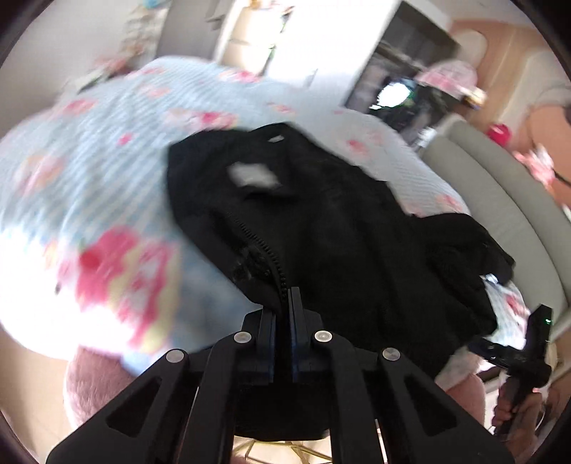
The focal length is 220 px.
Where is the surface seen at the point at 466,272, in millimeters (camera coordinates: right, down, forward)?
(419, 81, 364)

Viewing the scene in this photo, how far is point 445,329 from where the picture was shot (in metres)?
0.271

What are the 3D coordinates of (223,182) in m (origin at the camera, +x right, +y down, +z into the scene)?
(-0.098, -0.090, 0.346)

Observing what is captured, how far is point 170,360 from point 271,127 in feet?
1.960

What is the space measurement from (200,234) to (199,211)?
2.09 inches

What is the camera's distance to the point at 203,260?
235 millimetres

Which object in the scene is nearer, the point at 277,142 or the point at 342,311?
the point at 342,311

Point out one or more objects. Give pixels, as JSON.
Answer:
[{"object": "black jacket", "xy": [321, 221]}, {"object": "blue-and-pink patterned bedspread", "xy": [100, 186]}]

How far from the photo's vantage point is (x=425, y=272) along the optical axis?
374 mm

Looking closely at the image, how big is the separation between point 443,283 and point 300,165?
398mm

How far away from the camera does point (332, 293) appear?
0.911ft

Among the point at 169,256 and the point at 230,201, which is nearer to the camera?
the point at 169,256

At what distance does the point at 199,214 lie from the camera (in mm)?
271

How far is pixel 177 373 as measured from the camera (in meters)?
0.058

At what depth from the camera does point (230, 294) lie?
0.724ft

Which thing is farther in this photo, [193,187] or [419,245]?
[419,245]

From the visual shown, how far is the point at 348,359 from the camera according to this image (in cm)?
6.7
